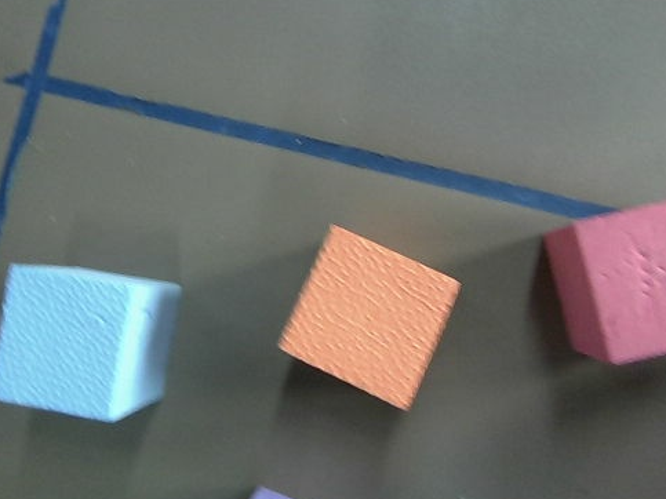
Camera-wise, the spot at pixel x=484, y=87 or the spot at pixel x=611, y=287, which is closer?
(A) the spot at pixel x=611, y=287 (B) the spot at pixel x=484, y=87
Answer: A
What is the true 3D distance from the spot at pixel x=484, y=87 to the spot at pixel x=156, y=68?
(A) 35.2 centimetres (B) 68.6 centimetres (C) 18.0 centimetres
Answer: C
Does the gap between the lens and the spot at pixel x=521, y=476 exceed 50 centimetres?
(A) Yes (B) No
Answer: B
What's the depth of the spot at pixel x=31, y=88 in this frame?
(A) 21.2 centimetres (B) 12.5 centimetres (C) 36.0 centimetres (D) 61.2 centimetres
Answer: C
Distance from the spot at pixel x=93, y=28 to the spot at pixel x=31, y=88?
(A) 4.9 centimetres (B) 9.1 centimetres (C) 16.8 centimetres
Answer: A
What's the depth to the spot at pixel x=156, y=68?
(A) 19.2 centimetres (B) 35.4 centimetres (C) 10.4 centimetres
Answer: B
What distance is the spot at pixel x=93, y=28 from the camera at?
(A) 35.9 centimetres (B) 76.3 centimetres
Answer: A
